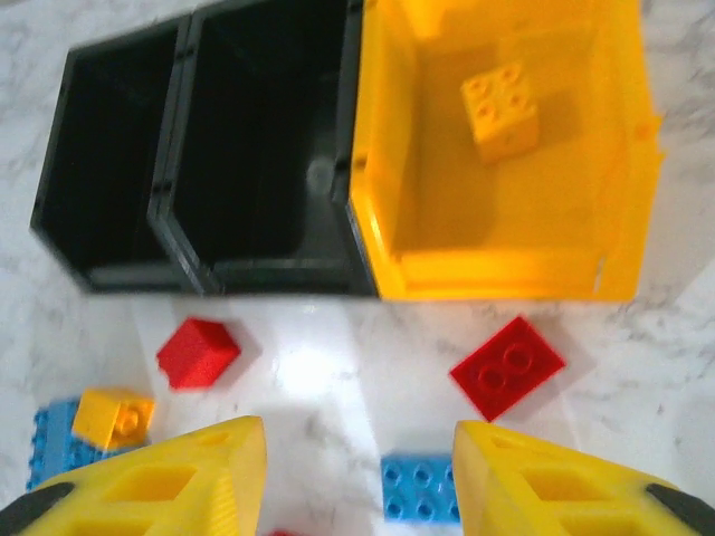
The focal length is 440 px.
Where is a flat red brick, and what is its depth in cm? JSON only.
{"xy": [508, 369], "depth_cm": 21.4}
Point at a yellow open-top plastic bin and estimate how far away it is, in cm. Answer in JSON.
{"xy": [503, 275], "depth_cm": 21.0}
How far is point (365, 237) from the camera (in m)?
0.21
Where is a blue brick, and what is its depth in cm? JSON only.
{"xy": [422, 489], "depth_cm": 21.8}
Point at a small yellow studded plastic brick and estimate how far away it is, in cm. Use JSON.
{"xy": [499, 103], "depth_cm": 22.4}
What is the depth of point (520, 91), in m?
0.22
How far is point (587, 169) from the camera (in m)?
0.24
